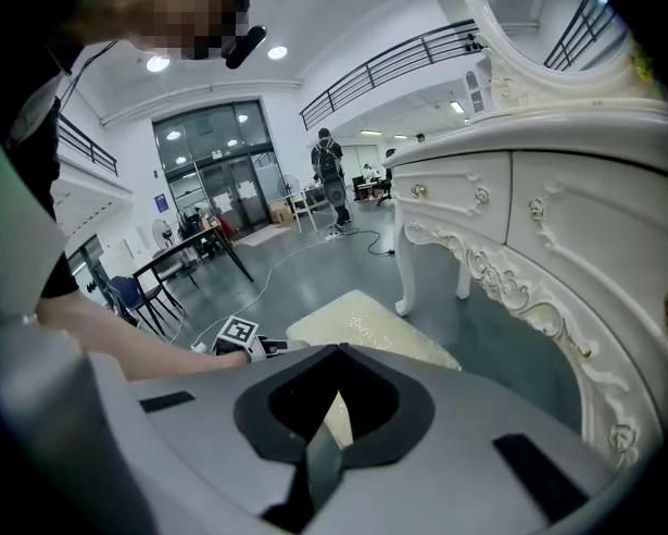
1. Range to the point at (x=232, y=335)?
32 cm
2. Estimate depth: the point at (x=272, y=120).
418 cm
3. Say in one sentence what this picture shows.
A wide-angle view over a grey gripper shows an ornate white dressing table on the right, an arm on the left, and a large room with glass doors and a person in the background.
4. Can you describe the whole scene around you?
I'm in a bright, high-ceilinged room with a grey floor, white walls and railings on an upper level. An ornate white dressing table with carved trim and a mirror stands on the right, and a person's arm reaches in from the left near a black-and-white square marker. Further back there are glass doors, a dark table with chairs, fans, and a person wearing a backpack.
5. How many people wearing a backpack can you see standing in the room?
One
6. For this image, is the camera closer to the point at (x=387, y=119) or not, when compared with the curved leg at (x=405, y=276)?
no
7. which one closer to camera, the point at (x=465, y=254) or the point at (x=260, y=129)?
the point at (x=465, y=254)
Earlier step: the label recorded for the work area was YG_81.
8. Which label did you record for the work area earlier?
YG_81
